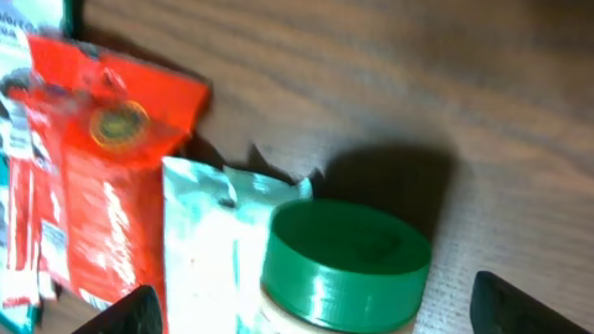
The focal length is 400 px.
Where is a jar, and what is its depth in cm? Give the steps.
Pixel: (347, 262)
Endpoints: (261, 291), (414, 315)
Apparent size = √((414 − 261)² + (315 − 291)²) = 155 px
Real size ≈ 5.7 cm
Depth = focal length × real size ÷ apparent size = 400 × 5.7 ÷ 155 = 14.7 cm
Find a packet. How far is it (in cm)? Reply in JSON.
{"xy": [223, 203], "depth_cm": 19.6}
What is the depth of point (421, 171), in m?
0.180
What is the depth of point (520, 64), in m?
0.157
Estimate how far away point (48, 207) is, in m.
0.232
